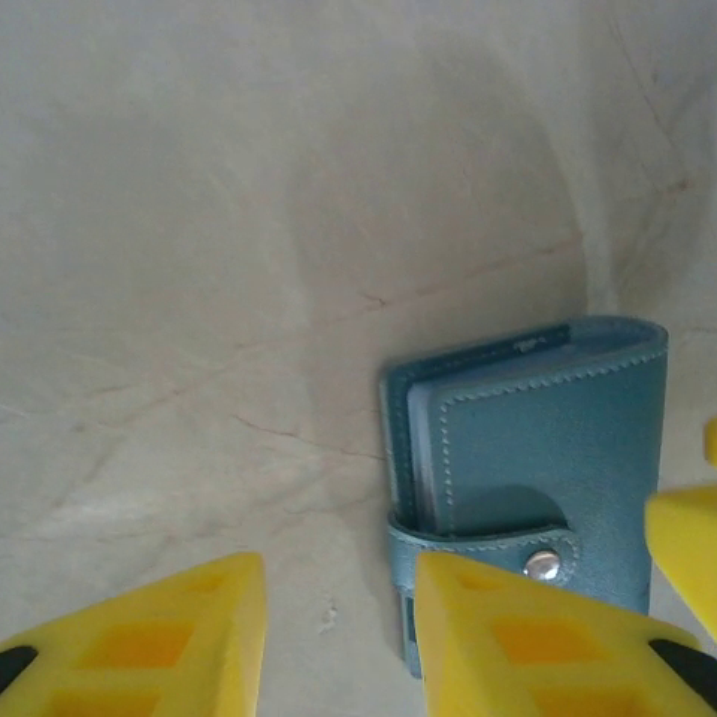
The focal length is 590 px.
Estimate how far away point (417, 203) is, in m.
0.14
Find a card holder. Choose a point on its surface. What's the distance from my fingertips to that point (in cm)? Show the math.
Where the fingertips would meet: pixel (340, 582), depth ~ 9.3 cm
Card holder: pixel (525, 436), depth ~ 14.4 cm
Forward = object depth - fingertip depth = 14.4 - 9.3 = 5.1 cm
Right of the fingertips ~ 4.6 cm
Down from the fingertips ~ -1.6 cm
Distance = sqrt(forward**2 + right**2 + down**2) = sqrt(5.1**2 + 4.6**2 + (-1.6)**2) = 7.1 cm
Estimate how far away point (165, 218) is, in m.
0.12
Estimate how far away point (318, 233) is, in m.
0.14
